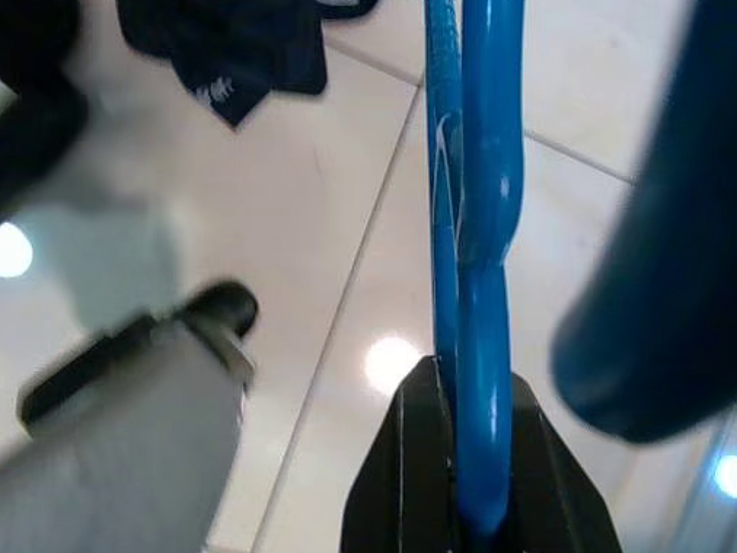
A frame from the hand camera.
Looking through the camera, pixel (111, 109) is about 646 millimeters away.
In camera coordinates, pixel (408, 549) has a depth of 62 millimeters.
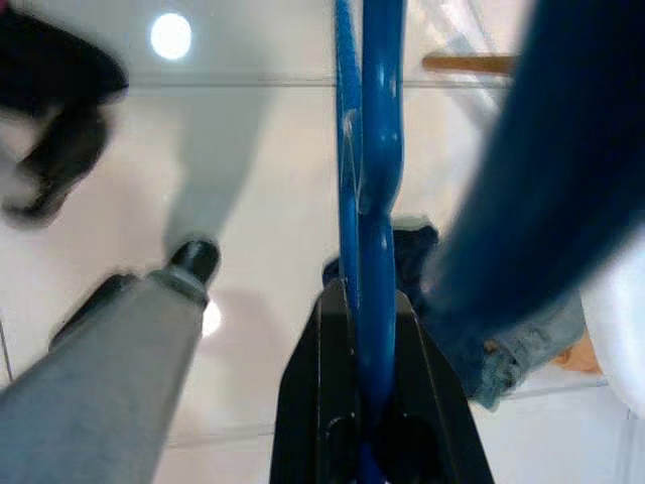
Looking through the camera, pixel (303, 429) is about 63 millimeters away.
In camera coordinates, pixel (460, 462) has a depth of 60 millimeters.
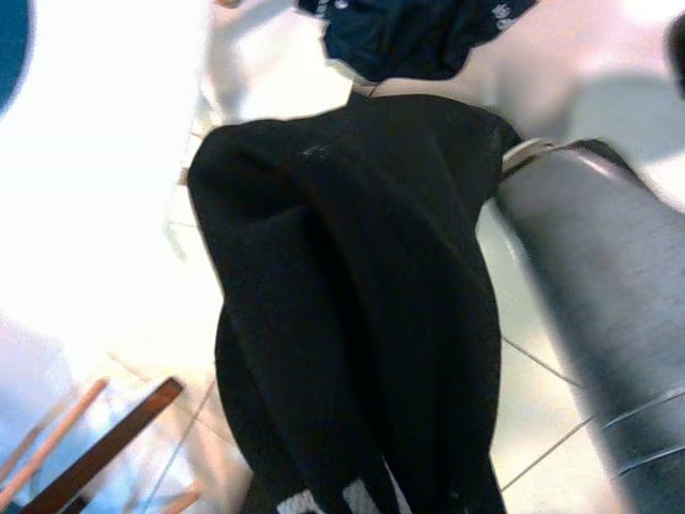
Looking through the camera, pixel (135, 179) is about 347 millimeters away.
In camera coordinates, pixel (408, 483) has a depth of 73 millimeters.
